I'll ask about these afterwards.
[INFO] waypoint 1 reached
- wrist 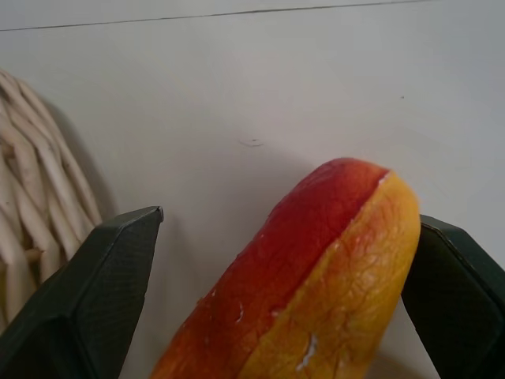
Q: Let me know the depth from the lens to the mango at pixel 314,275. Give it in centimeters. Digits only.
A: 6.1
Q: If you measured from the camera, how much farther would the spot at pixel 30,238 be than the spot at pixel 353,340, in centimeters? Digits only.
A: 2.8
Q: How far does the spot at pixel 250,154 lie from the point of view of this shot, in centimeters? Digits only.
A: 12.8
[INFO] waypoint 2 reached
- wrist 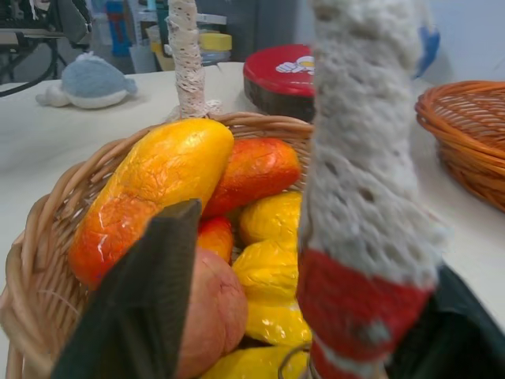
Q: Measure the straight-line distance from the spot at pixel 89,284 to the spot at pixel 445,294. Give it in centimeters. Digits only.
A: 13.5
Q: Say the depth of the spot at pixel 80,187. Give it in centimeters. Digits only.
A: 17.1
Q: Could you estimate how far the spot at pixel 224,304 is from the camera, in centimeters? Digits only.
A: 13.8
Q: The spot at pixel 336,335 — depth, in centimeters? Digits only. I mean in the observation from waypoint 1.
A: 6.1
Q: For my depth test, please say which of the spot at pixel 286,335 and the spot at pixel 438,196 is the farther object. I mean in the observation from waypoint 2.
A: spot at pixel 438,196
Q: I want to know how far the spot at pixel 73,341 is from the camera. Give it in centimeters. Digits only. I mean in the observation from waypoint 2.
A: 5.8
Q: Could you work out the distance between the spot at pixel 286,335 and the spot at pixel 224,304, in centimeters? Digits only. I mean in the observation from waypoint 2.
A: 3.9
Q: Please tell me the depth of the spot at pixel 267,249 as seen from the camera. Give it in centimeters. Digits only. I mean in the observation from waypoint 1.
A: 7.0
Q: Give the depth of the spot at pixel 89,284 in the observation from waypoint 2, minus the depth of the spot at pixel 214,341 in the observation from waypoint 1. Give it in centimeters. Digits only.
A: 7.5
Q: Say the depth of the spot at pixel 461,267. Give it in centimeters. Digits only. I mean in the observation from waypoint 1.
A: 6.6
